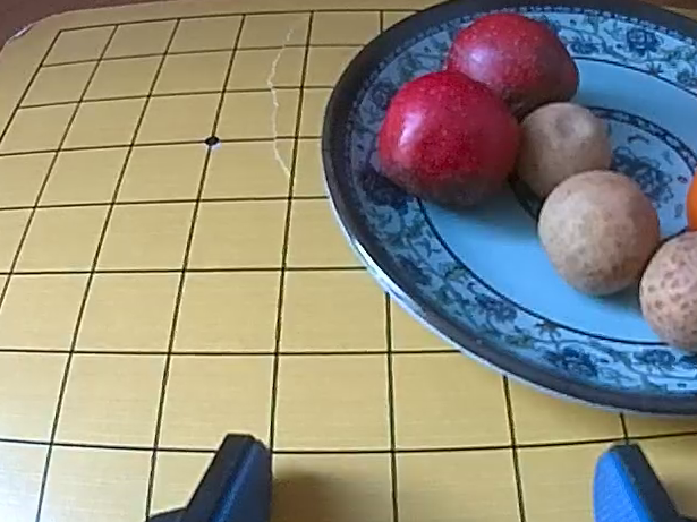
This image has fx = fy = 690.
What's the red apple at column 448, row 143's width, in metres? I'd say 0.030 metres.
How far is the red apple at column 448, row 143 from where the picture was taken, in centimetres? The camera is 14.3 centimetres from the red apple at column 448, row 143.
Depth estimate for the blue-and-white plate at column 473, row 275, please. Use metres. The depth is 0.150 metres.
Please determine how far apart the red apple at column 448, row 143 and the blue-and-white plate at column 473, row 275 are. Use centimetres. Around 2.9 centimetres.
